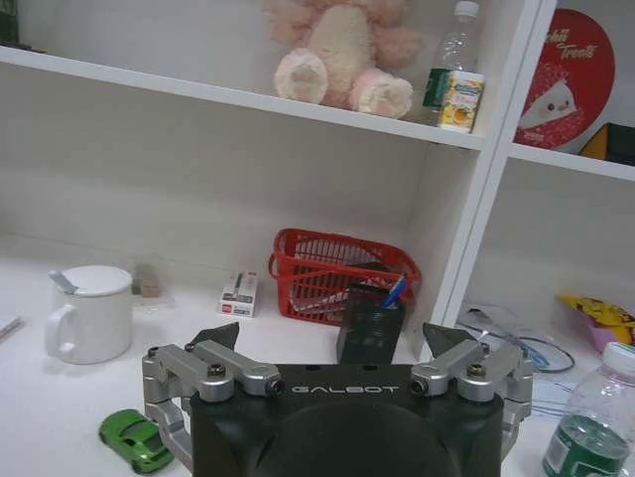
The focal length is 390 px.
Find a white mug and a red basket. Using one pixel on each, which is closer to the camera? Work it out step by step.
White mug: at (89, 327), depth ~ 45.6 cm
Red basket: at (318, 263), depth ~ 61.3 cm
Depths: 45.6 < 61.3
Answer: white mug
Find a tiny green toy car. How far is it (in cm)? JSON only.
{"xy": [126, 431], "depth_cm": 36.4}
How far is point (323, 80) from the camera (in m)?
0.516
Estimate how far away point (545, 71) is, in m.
0.633
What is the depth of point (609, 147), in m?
0.650
